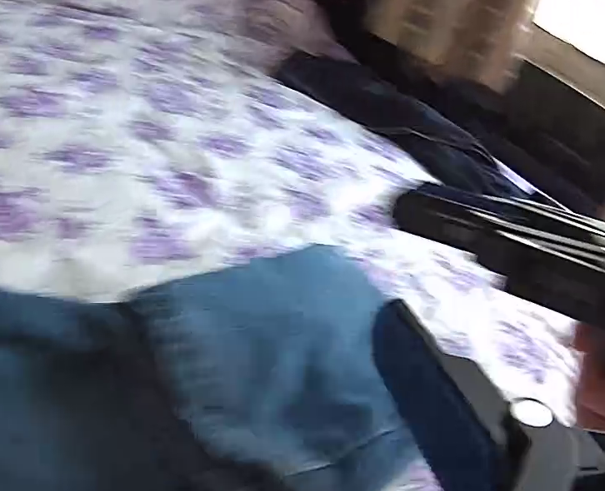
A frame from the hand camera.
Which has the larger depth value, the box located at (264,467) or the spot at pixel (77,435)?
Can't see any box

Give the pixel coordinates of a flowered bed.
(4,152)

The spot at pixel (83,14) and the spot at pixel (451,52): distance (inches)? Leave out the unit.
24.5

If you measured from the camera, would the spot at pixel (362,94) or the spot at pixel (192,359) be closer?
spot at pixel (192,359)

